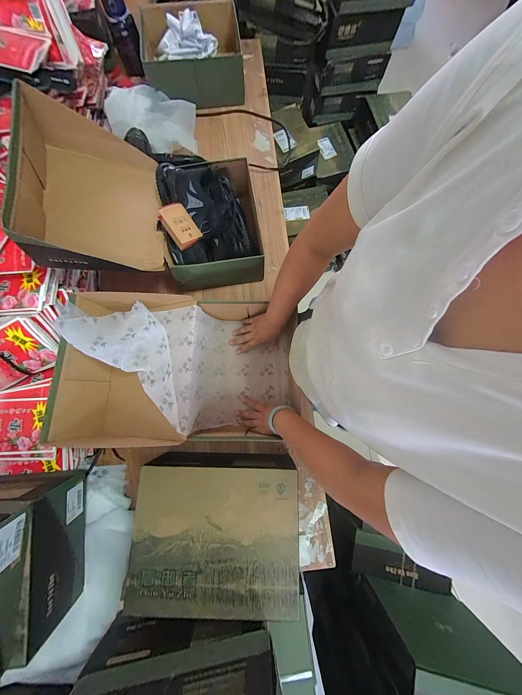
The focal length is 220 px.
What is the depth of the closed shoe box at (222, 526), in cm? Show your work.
Opposite edges: (132, 536), (298, 536)
Actual span ≈ 36.3 cm
Span in the image = 298 - 132 = 166 px
Distance = focal length * actual span / span in the image = 220 * 36.3 / 166 = 48.1 cm
